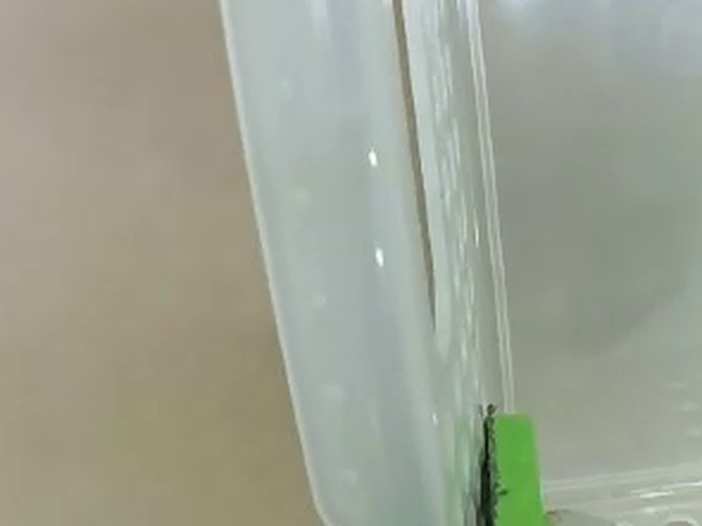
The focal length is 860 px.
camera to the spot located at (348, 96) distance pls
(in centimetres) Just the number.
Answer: 7.8
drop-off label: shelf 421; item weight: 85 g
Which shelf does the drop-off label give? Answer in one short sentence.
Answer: The drop-off label gives shelf 421.
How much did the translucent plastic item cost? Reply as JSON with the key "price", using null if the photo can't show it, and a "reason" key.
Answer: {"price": null, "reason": "can't tell the price from the photo"}
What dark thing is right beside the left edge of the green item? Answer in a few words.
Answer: A rough, dark, fuzzy-looking strip
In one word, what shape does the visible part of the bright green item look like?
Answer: Rectangle
